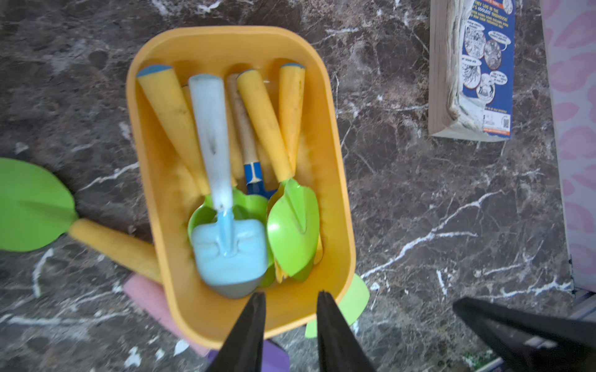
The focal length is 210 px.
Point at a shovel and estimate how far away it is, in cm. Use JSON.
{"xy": [228, 242], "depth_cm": 19.5}
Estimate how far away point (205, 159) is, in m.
0.17
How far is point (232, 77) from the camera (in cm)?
20.7
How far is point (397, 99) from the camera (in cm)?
29.0
